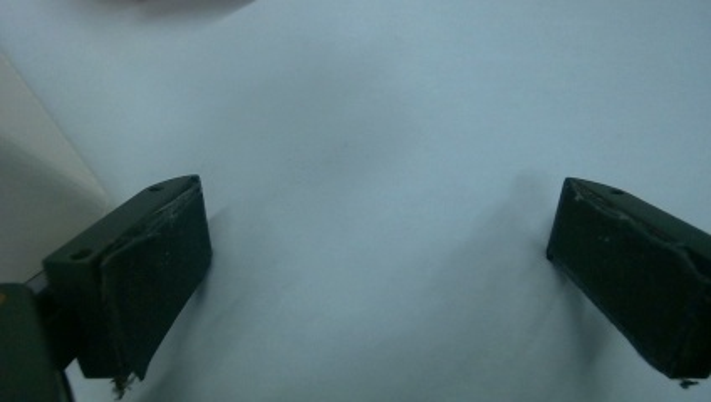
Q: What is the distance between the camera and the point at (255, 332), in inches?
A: approx. 3.5 in
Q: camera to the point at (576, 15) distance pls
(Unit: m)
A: approx. 0.135 m
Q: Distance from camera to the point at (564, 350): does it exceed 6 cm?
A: yes
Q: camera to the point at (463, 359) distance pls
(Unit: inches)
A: approx. 3.5 in
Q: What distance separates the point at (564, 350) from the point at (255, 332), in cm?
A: approx. 7.7 cm
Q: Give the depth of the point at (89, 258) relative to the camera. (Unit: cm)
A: approx. 5.2 cm
